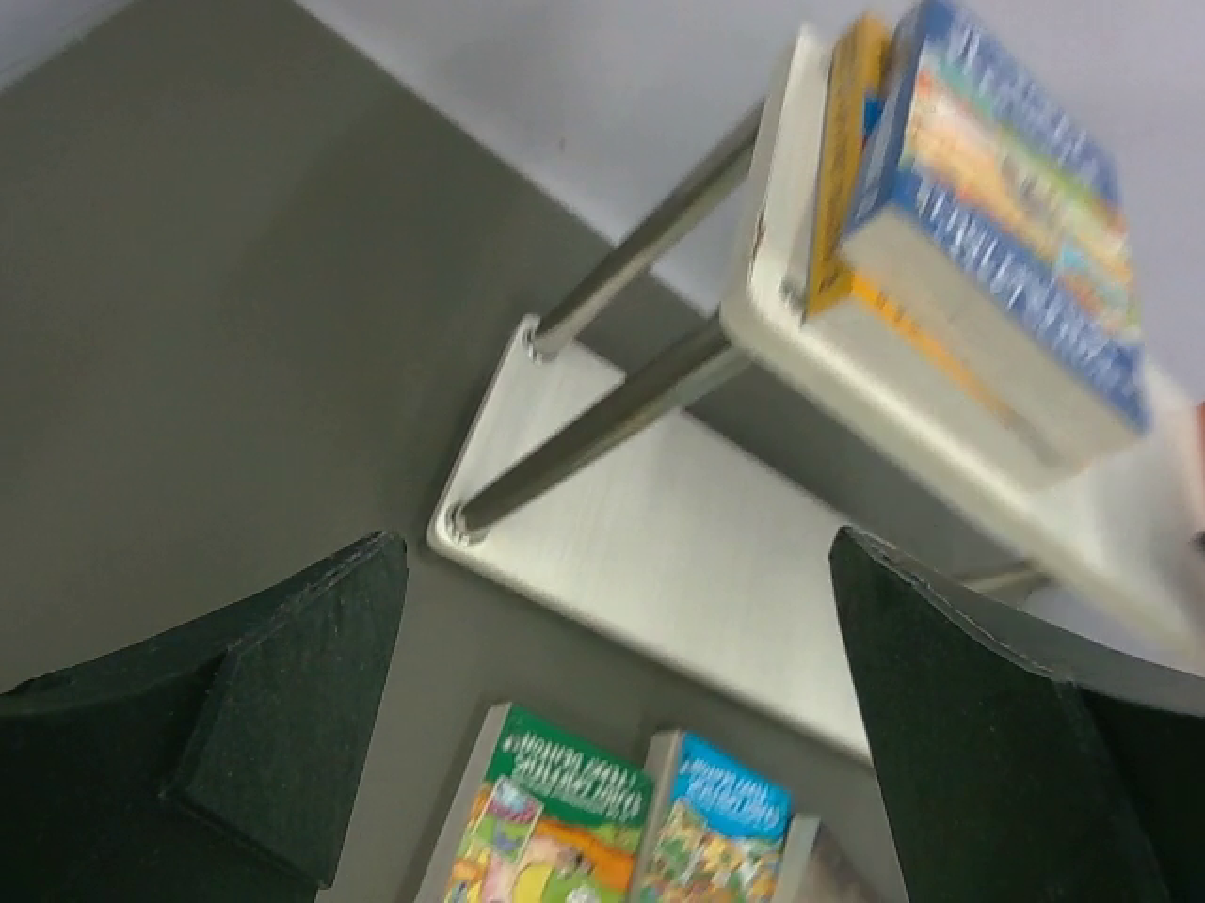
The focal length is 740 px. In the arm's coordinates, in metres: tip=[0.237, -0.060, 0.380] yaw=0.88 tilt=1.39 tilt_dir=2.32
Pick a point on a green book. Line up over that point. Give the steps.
Green book: pixel (546, 817)
Where the gripper would land: (255, 726)
Gap right in the picture ≈ 0.181 m
Gap up in the picture ≈ -0.043 m
Picture right, in the arm's axes = (cos(yaw), sin(yaw)) = (cos(0.88), sin(0.88)) = (0.637, 0.771)
Picture up, in the arm's axes = (-sin(yaw), cos(yaw)) = (-0.771, 0.637)
Move = gap right × picture right + gap up × picture up = 0.181 × (0.637, 0.771) + (-0.043) × (-0.771, 0.637) = (0.148, 0.112) m
Target = tip + move = (0.237, -0.060) + (0.148, 0.112) = (0.385, 0.052) m
Length of the move = √(0.148² + 0.112²) = 0.186 m
Lined up to begin with (within 0.02 m)? 0.186 ≥ 0.02, so no
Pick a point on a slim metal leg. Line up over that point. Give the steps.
Slim metal leg: pixel (722, 170)
Where the gripper would land: (255, 726)
Gap right in the picture ≈ 0.126 m
Gap up in the picture ≈ 0.268 m
Picture right, in the arm's axes = (cos(yaw), sin(yaw)) = (cos(0.88), sin(0.88)) = (0.637, 0.771)
Picture up, in the arm's axes = (-sin(yaw), cos(yaw)) = (-0.771, 0.637)
Move = gap right × picture right + gap up × picture up = 0.126 × (0.637, 0.771) + 0.268 × (-0.771, 0.637) = (-0.126, 0.268) m
Target = tip + move = (0.237, -0.060) + (-0.126, 0.268) = (0.111, 0.208) m
Length of the move = √((-0.126)² + 0.268²) = 0.296 m
Lined up to begin with (within 0.02 m)? 0.296 ≥ 0.02, so no
